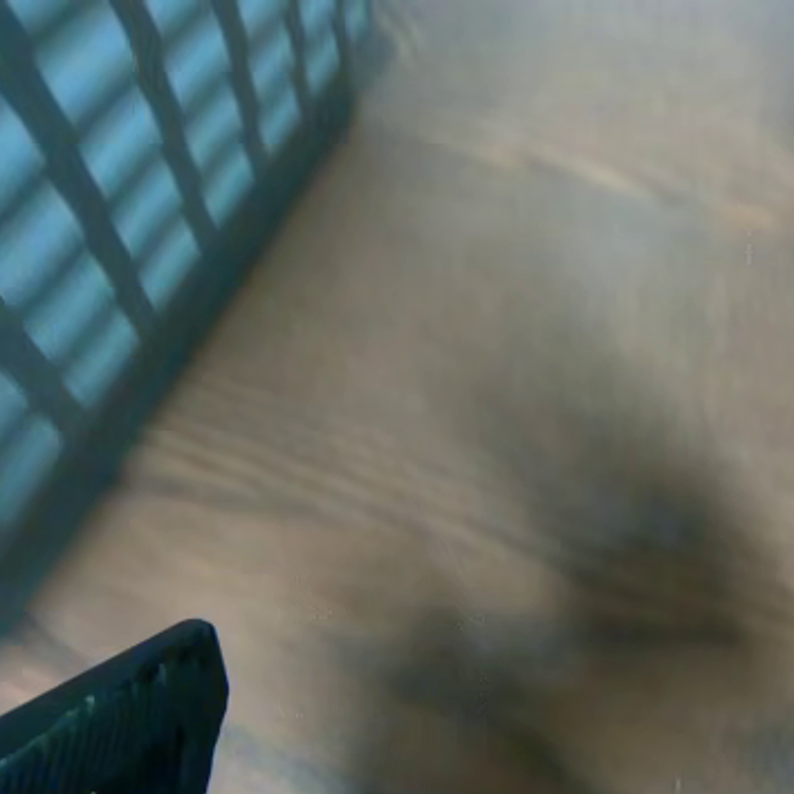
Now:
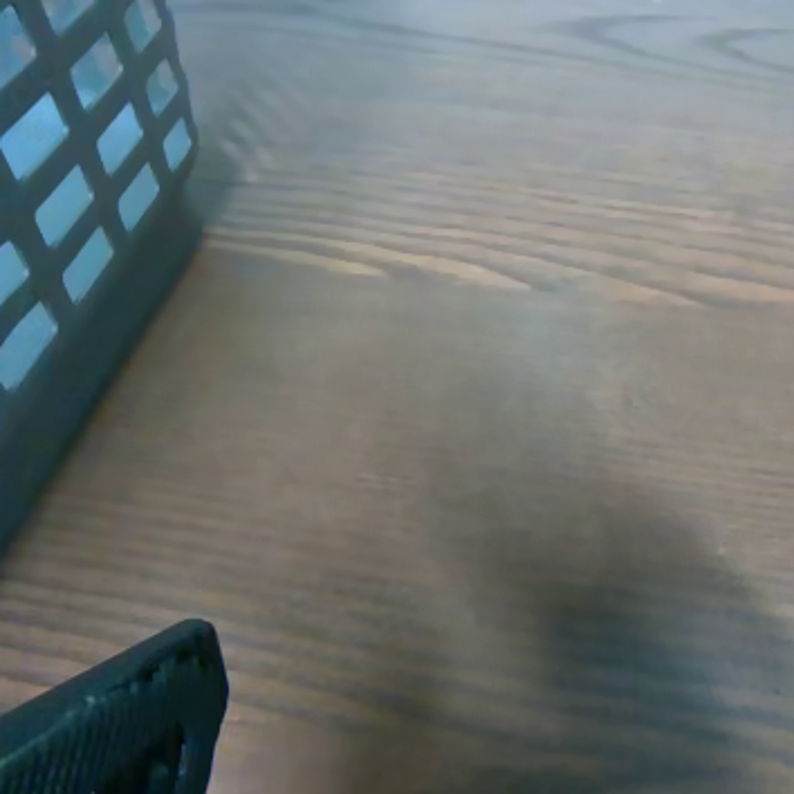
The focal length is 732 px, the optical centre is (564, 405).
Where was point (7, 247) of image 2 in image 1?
[229, 94]
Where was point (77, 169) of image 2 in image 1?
[284, 29]
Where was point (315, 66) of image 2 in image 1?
out of view
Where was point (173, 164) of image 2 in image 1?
[350, 33]
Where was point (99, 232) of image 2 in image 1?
[291, 89]
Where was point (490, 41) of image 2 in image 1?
out of view
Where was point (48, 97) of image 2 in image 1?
out of view
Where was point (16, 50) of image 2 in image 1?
out of view
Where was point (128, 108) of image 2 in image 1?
out of view
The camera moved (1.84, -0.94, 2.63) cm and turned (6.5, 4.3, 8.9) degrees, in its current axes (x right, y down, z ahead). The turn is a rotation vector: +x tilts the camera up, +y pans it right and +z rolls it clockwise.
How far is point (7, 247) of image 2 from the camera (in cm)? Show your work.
Same point in image 1: (229, 94)
Lens distortion: too large to triangulate
Depth by eye: about 18.7 cm
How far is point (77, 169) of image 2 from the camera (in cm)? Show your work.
Same point in image 1: (284, 29)
Lens distortion: small
Without the rotation = (284, 29) rotated by (-6.5, -4.3, -8.9) degrees = (186, 168)
Parallax in x = 186 - 77 = 109 px
Pixels from centre = 186 - 564 = -378 px
Depth = (focal length * move right - pixels from centre * move ahead) / parallax = (732 * 1.84 - (-378) * 2.63) / 109 = (1346.88 - (-994.14)) / 109 = 2341.02 / 109 = 21.5 cm
